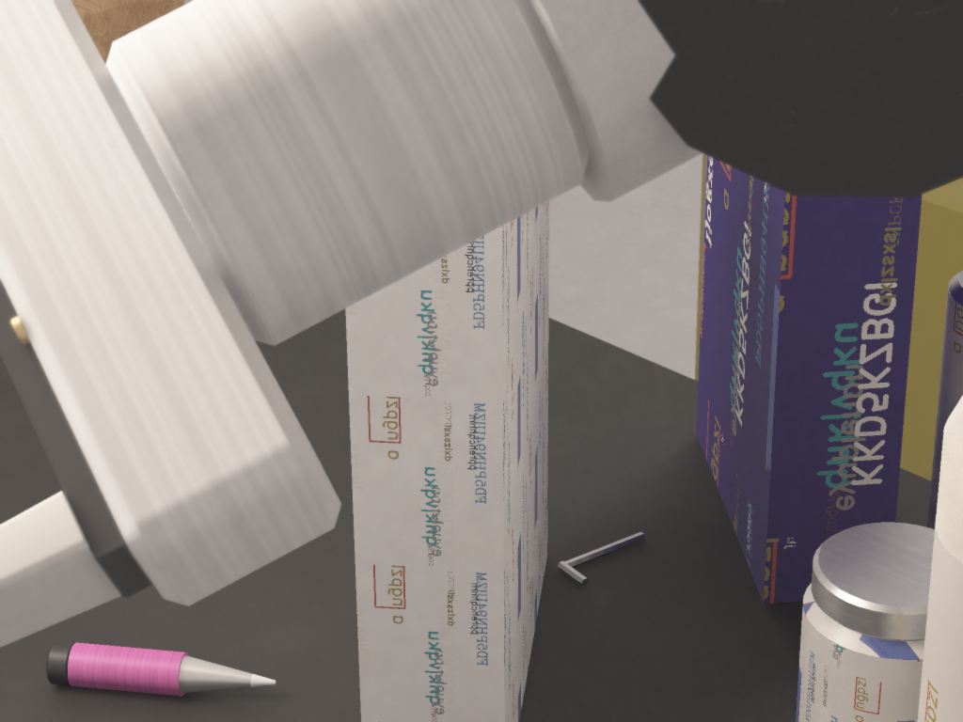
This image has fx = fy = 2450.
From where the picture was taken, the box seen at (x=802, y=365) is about 1029 mm away.
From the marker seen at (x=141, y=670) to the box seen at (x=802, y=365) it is 304 mm.
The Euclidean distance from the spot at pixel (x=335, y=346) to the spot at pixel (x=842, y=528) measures 346 mm.
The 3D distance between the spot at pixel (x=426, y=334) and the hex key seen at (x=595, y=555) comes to 280 mm.
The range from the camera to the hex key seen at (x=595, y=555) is 1117 mm.
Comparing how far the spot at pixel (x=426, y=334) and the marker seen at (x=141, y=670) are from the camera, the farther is the marker seen at (x=141, y=670).
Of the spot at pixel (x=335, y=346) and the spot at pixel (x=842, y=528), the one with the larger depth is the spot at pixel (x=335, y=346).
